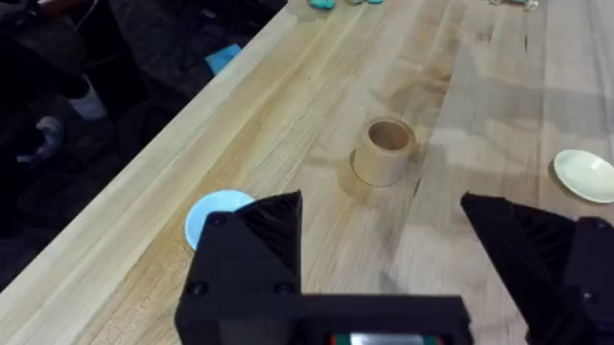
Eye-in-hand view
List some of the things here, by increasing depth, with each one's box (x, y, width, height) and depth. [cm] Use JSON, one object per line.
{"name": "brown cardboard cylinder", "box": [353, 118, 62, 69], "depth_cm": 36.7}
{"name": "light blue plate", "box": [184, 190, 70, 60], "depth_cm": 37.7}
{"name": "cream plate", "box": [554, 150, 60, 53], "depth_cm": 43.4}
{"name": "teal object", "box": [205, 44, 37, 32], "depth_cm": 175.7}

